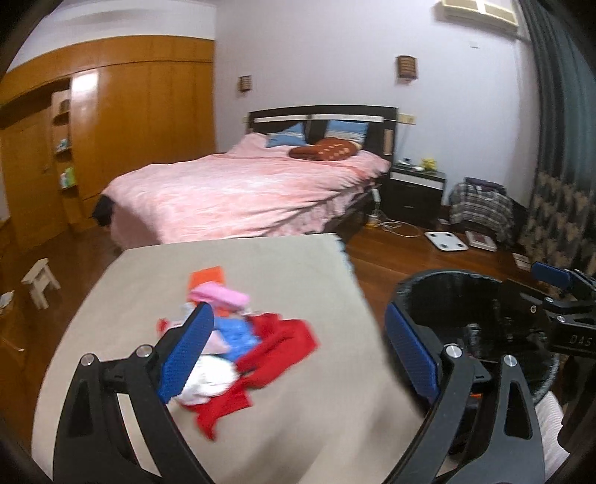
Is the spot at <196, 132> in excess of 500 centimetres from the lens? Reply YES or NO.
NO
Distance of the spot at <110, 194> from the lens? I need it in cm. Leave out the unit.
118.4
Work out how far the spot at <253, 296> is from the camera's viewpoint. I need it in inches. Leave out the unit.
14.8
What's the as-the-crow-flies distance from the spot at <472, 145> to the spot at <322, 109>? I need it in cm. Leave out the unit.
161.4
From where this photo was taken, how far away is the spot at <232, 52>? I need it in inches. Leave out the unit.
97.6
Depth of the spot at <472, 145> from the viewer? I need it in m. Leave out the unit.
1.530
